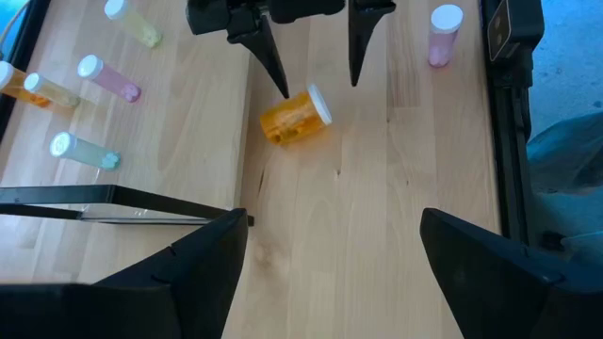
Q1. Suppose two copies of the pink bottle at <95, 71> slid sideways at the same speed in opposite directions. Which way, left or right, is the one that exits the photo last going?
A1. Right.

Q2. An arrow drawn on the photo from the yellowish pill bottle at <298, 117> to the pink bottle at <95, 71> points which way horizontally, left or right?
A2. Left.

